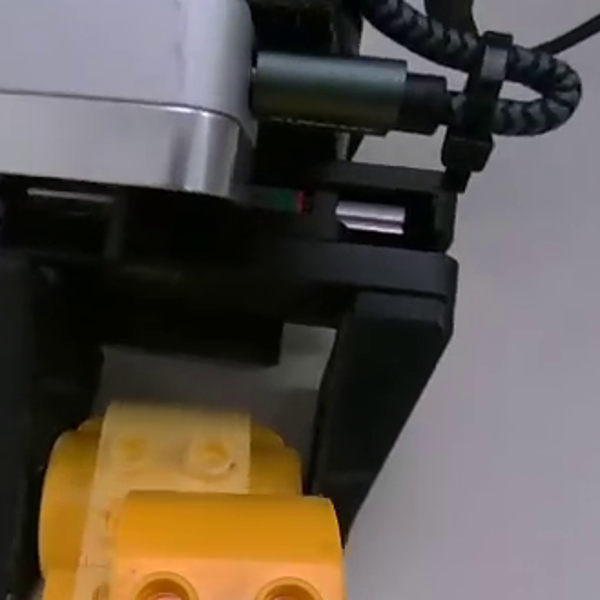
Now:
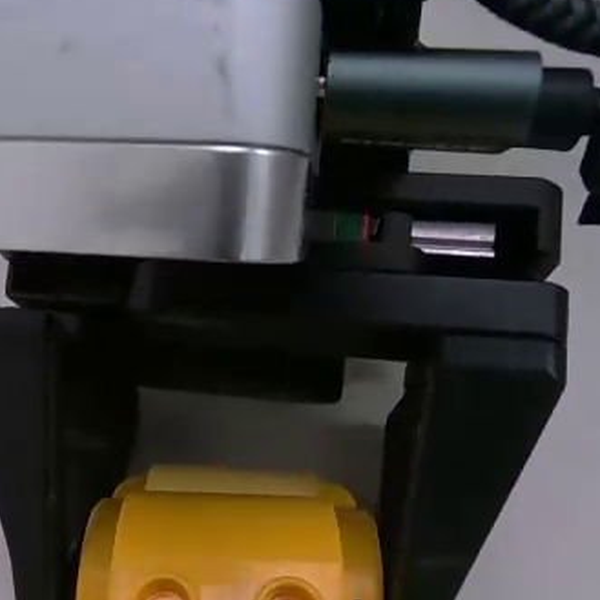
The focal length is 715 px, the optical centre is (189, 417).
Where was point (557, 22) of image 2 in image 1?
[423, 41]
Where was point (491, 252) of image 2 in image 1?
[400, 230]
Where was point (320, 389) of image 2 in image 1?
[259, 350]
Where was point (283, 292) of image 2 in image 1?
[228, 257]
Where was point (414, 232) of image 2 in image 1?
[339, 210]
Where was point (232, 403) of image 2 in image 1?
[188, 372]
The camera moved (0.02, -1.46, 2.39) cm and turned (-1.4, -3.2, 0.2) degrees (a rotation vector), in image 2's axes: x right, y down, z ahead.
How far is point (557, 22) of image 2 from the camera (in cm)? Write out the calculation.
Match in image 1: (423, 41)
Lens distortion: small
Corrected for the turn = (423, 41) rotated by (1.4, 3.2, -0.2) degrees = (470, 10)
Parallax in x = 470 - 557 = -87 px
Pixels from centre = 470 - 189 = 281 px
Depth = (focal length * move right - pixels from centre * move ahead) / parallax = (715 * 0.02 - 281 * 2.39) / (-87) = (14.3 - 671.59) / (-87) = -657.29 / (-87) = 7.6 cm
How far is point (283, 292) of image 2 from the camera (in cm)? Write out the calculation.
Match in image 1: (228, 257)
Lens distortion: small
Corrected for the turn = (228, 257) rotated by (1.4, 3.2, -0.2) degrees = (268, 238)
Parallax in y = 238 - 292 = -54 px
Pixels from centre = 238 - 417 = -179 px
Depth = (focal length * move down - pixels from centre * move ahead) / parallax = (715 * (-1.46) - (-179) * 2.39) / (-54) = (-1043.9 - (-427.81)) / (-54) = -616.09 / (-54) = 11.4 cm
